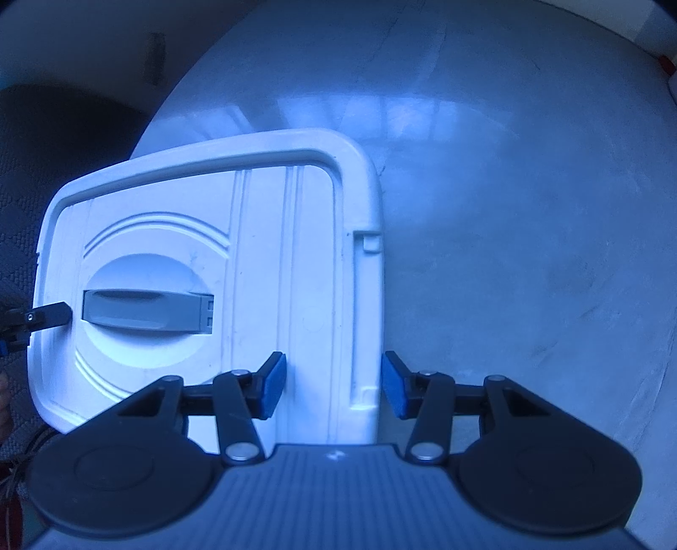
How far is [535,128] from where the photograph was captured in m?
0.167

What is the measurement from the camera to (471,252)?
0.159m

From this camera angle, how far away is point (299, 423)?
127 mm

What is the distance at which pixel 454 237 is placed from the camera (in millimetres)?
160

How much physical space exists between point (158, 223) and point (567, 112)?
29.7 cm

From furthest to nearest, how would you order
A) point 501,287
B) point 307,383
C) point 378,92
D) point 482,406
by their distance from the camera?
point 378,92
point 501,287
point 307,383
point 482,406

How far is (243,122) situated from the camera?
0.186 meters

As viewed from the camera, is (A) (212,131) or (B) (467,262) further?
(A) (212,131)

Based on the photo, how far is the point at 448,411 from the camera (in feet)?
0.230

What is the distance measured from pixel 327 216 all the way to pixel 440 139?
9.1 centimetres

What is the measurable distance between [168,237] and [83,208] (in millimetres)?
95

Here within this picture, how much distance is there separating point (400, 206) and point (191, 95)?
19.8 cm

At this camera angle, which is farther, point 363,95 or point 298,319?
point 363,95

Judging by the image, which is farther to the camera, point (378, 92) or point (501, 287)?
point (378, 92)

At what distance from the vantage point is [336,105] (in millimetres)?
182

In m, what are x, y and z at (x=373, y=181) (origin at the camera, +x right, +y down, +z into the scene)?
(0.016, -0.047, 0.134)

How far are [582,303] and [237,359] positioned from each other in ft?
0.660

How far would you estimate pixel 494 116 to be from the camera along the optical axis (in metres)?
0.170

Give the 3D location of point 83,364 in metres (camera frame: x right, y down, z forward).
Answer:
(-0.160, 0.049, 0.145)

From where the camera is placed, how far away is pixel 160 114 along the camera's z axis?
0.201 m

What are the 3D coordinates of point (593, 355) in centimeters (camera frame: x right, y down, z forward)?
(16.3, 4.4, 14.7)

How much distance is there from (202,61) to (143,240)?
0.190m

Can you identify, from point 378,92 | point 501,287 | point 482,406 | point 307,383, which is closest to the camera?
point 482,406
